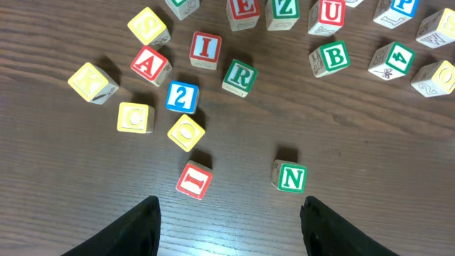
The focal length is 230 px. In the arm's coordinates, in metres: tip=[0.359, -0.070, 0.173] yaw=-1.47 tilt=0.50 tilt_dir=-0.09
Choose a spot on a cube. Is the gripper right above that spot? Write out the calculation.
Cube: at (90, 82)
Spot straight below the gripper: (212, 162)
Offset right in the picture ≈ -0.127 m
Offset up in the picture ≈ 0.085 m
Picture right, in the arm's axes = (cos(yaw), sin(yaw)) = (cos(-1.47), sin(-1.47)) = (0.101, -0.995)
Picture up, in the arm's axes = (-sin(yaw), cos(yaw)) = (0.995, 0.101)
Move = offset right × picture right + offset up × picture up = -0.127 × (0.101, -0.995) + 0.085 × (0.995, 0.101) = (0.072, 0.135) m
Target = tip + move = (0.359, -0.070) + (0.072, 0.135) = (0.431, 0.065) m
Length of the move = √(0.072² + 0.135²) = 0.153 m
Lined up (within 0.02 m)? 0.153 ≥ 0.02, so no
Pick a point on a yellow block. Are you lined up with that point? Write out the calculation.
Yellow block: at (146, 25)
Spot straight below the gripper: (212, 162)
Offset right in the picture ≈ -0.073 m
Offset up in the picture ≈ 0.146 m
Picture right, in the arm's axes = (cos(yaw), sin(yaw)) = (cos(-1.47), sin(-1.47)) = (0.101, -0.995)
Picture up, in the arm's axes = (-sin(yaw), cos(yaw)) = (0.995, 0.101)
Move = offset right × picture right + offset up × picture up = -0.073 × (0.101, -0.995) + 0.146 × (0.995, 0.101) = (0.138, 0.087) m
Target = tip + move = (0.359, -0.070) + (0.138, 0.087) = (0.497, 0.017) m
Length of the move = √(0.138² + 0.087²) = 0.163 m
Lined up (within 0.02 m)? 0.163 ≥ 0.02, so no
